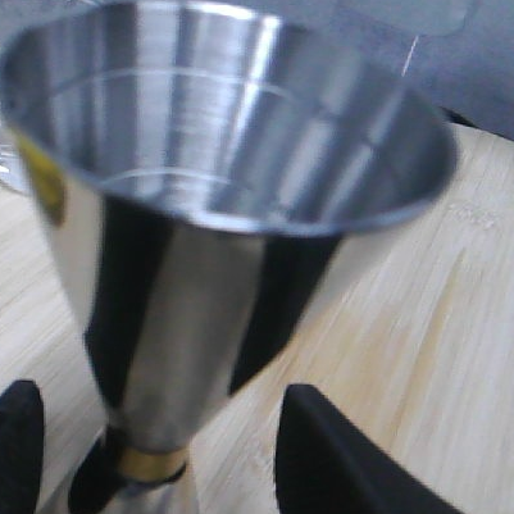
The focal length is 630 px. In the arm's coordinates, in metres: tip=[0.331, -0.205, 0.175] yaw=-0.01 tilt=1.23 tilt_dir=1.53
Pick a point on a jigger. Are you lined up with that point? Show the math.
Jigger: pixel (223, 163)
Spot straight below the gripper: (164, 425)
Gap right in the image ≈ 0.001 m
Gap up in the image ≈ 0.002 m
Image right, in the arm's axes = (cos(yaw), sin(yaw)) = (cos(-0.01), sin(-0.01)) = (1.000, -0.010)
Image up, in the arm's axes = (-sin(yaw), cos(yaw)) = (0.010, 1.000)
Move = gap right × image right + gap up × image up = 0.001 × (1.000, -0.010) + 0.002 × (0.010, 1.000) = (0.001, 0.002) m
New position = tip + move = (0.331, -0.205) + (0.001, 0.002) = (0.332, -0.203) m
Distance to move = √(0.001² + 0.002²) = 0.002 m
Lined up (within 0.02 m)? 0.002 < 0.02, so yes
